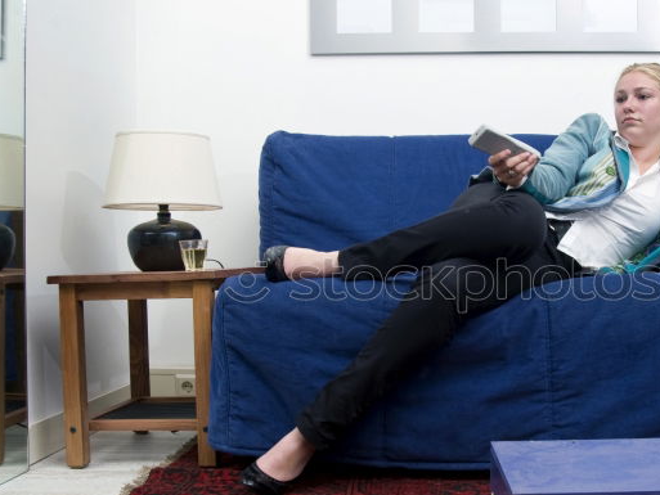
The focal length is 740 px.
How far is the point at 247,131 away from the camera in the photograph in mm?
2709

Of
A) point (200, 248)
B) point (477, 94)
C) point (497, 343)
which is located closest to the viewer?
point (497, 343)

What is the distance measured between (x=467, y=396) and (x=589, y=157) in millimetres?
790

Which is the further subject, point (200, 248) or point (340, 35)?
point (340, 35)

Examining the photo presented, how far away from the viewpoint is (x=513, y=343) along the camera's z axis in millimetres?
1649

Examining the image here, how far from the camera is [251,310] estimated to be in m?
1.77

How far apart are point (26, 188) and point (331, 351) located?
2.96ft

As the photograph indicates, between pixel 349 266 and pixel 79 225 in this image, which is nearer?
pixel 349 266

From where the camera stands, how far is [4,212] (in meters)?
1.86

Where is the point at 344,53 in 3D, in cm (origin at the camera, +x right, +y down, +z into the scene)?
(6, -68, 264)

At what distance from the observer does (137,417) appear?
6.88 ft

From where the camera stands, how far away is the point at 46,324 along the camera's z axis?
6.92 ft

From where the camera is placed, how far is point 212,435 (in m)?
1.81

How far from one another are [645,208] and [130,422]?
1.46 meters

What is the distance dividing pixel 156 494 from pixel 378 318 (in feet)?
2.05

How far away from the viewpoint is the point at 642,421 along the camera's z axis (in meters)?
1.61

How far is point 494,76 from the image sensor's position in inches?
102

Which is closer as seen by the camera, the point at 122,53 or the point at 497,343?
the point at 497,343

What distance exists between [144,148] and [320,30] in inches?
32.2

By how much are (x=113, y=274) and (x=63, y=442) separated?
57 centimetres

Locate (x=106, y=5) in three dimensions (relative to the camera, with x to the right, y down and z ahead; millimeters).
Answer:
(-697, -767, 2536)

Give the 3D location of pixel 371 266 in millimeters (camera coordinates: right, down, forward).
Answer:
(100, 47, 1743)

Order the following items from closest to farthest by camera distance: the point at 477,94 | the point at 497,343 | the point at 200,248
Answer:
1. the point at 497,343
2. the point at 200,248
3. the point at 477,94
